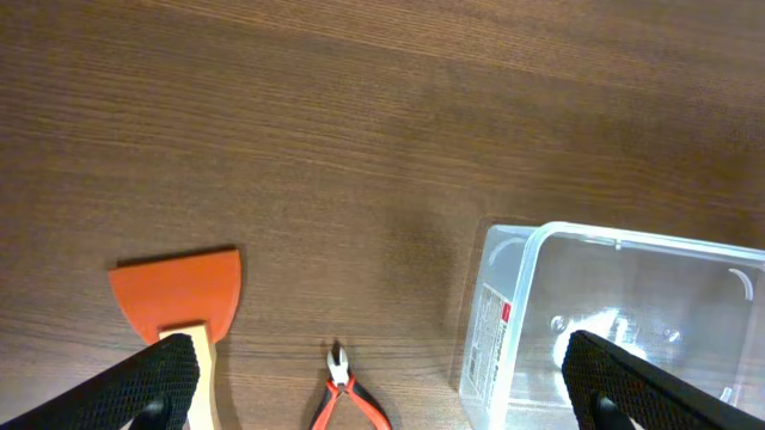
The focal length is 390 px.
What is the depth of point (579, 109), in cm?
34.2
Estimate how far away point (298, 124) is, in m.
0.313
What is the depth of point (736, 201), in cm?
37.0
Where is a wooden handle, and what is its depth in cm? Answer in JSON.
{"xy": [203, 411], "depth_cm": 30.4}
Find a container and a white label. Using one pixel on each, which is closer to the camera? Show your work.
Container: at (662, 293), depth ≈ 36.7 cm
White label: at (490, 330), depth ≈ 28.0 cm
Comparison: 28.0 < 36.7
Closer to the camera: white label
